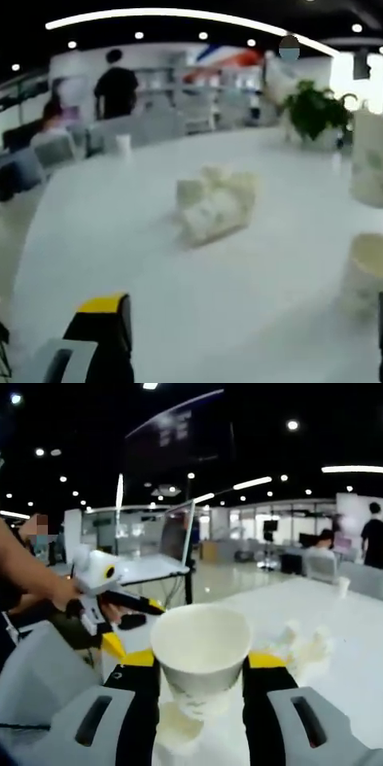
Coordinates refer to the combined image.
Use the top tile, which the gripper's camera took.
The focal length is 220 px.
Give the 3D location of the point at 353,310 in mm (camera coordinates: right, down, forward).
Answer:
(172, 135, 168)

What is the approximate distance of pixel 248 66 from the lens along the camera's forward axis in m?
5.162

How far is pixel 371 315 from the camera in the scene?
6.27 inches

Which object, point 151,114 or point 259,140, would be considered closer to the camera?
point 259,140

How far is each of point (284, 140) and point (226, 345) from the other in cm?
100.6

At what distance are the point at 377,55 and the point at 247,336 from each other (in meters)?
5.891

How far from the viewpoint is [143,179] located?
0.645 meters

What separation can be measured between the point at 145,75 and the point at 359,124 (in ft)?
17.133

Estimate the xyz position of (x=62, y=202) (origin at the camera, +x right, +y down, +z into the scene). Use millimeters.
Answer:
(-391, 25, 572)

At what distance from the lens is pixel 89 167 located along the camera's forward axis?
863mm

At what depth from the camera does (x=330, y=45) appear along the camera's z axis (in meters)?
3.727

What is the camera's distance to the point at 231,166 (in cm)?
67.6

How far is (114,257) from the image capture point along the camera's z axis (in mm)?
339

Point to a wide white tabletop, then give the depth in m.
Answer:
(103, 227), 0.424 m

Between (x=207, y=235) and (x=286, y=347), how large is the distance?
0.205 m

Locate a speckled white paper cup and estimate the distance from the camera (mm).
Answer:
[379,158], 126 mm

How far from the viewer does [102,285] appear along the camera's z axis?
0.281 meters

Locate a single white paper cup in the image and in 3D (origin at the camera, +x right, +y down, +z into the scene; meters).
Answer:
(373, 271), at (0.168, 0.077, 0.145)

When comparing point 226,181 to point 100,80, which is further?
point 100,80

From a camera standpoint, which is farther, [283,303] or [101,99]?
[101,99]
